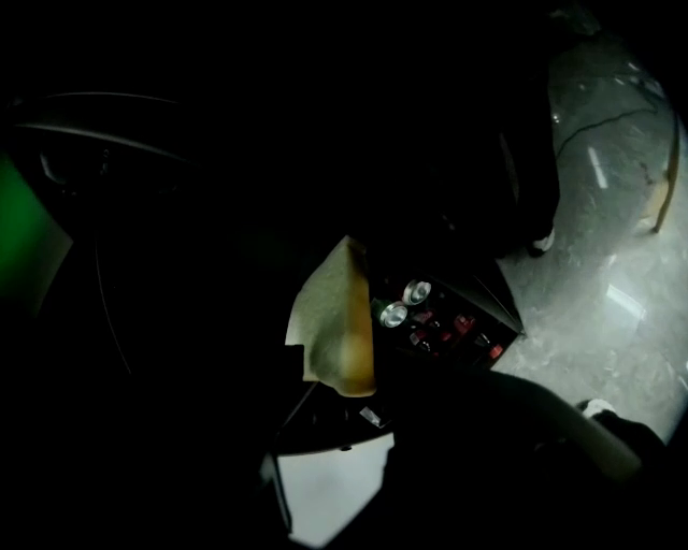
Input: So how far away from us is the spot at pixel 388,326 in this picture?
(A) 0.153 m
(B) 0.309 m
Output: (B) 0.309 m
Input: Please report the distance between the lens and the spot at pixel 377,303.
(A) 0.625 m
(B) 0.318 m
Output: (B) 0.318 m
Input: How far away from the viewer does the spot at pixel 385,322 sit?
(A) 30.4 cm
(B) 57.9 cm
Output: (A) 30.4 cm
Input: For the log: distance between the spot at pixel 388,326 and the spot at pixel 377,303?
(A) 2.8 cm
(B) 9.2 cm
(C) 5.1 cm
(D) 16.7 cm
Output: (C) 5.1 cm
